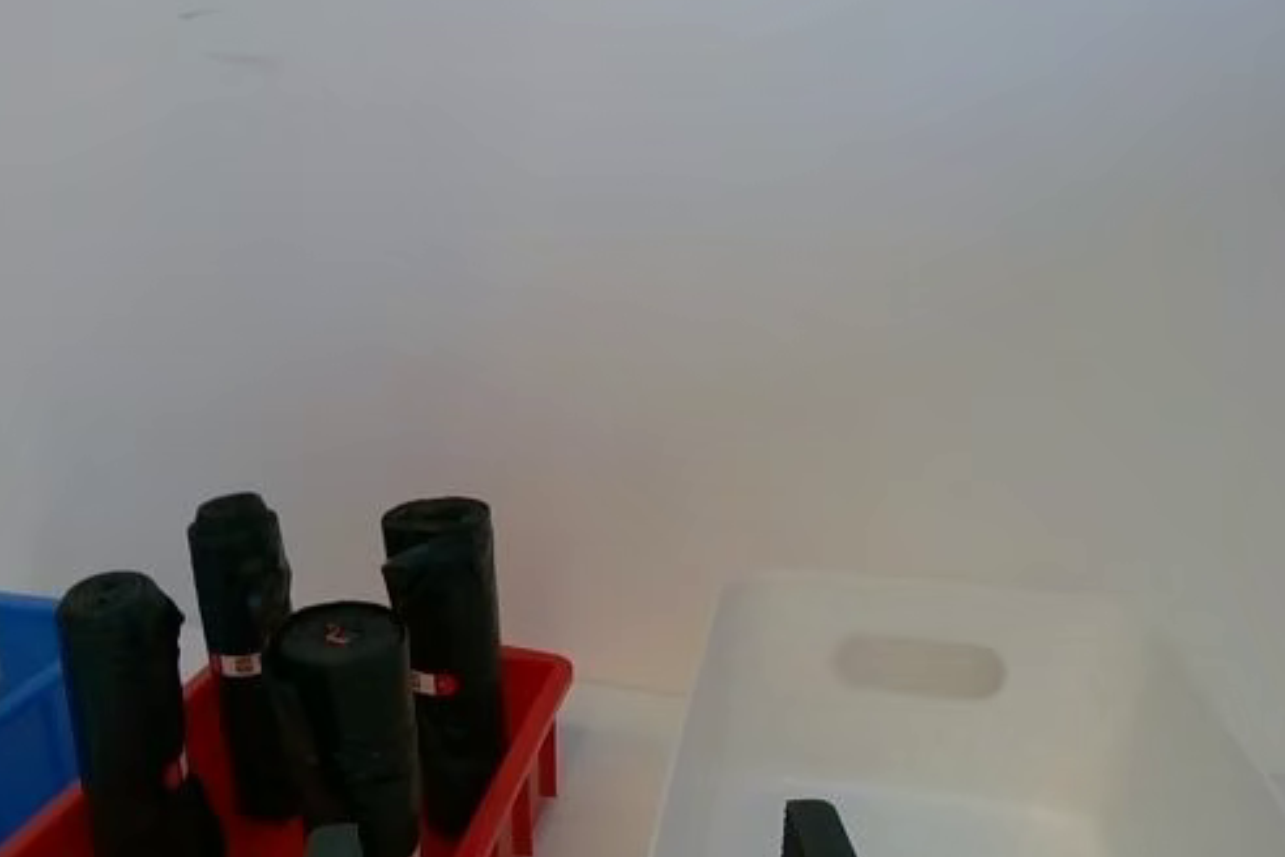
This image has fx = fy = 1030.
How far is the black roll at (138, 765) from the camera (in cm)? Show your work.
Actual size: about 3.7 cm
Opposite edges: (81, 776), (184, 757)
Size in the image = sqrt((184 - 81)^2 + (776 - 757)^2) = 105 px
Depth = focal length * actual size / size in the image = 1030 * 3.7 / 105 = 36.3 cm
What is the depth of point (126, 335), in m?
0.626
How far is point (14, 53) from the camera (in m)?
0.578
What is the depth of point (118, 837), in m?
0.387
